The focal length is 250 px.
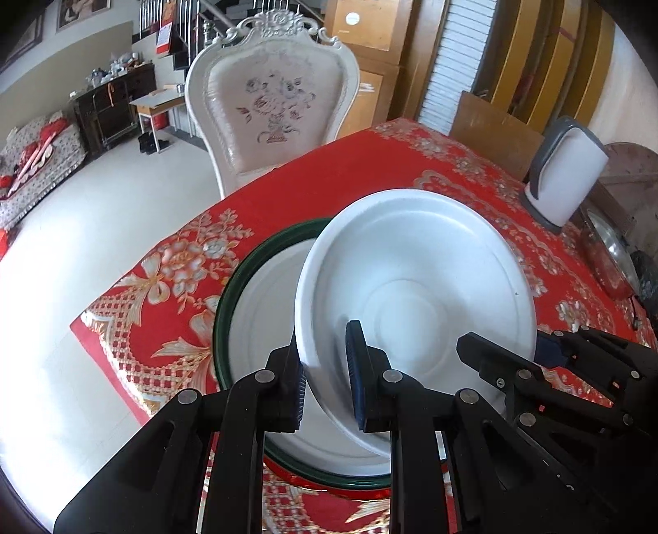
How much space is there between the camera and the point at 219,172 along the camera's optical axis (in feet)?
2.071

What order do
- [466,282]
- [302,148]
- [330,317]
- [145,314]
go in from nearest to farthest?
[330,317] < [466,282] < [145,314] < [302,148]

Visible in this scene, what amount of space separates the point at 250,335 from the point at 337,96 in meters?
0.718

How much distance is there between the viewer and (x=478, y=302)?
0.135m

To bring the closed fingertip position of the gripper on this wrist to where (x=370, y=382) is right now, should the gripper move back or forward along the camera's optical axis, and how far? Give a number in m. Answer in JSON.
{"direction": "back", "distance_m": 0.054}

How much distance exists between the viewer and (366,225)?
12.2 cm

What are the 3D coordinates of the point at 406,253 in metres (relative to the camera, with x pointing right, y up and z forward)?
(0.046, 0.009, 0.139)

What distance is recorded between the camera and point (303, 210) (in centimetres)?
29.3

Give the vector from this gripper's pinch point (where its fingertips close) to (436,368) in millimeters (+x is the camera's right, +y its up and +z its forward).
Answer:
(65, -23, 1)

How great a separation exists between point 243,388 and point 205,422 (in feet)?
0.057

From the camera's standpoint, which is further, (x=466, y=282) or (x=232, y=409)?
(x=466, y=282)

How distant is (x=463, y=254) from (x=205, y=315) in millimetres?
201

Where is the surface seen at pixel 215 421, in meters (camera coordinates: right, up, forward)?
(-0.034, -0.047, 0.063)

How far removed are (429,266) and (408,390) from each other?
0.297ft

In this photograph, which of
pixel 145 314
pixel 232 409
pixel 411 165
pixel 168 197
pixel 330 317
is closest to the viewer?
pixel 232 409

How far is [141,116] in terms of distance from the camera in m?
1.512

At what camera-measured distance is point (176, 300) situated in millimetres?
202

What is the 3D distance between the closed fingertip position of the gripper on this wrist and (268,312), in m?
0.039

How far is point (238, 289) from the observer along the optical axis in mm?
145

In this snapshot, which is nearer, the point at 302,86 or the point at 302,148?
the point at 302,86

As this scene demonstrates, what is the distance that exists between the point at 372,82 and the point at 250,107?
597mm

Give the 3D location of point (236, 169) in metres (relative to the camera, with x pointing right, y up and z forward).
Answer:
(-0.252, 0.286, 0.649)

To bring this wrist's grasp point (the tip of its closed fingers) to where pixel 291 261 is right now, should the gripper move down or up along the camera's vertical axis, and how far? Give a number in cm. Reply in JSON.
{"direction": "up", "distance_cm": 4.0}

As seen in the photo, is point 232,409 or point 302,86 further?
point 302,86

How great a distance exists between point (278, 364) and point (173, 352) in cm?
14.2

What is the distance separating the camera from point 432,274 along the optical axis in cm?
14.4

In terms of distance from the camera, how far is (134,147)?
5.771 feet
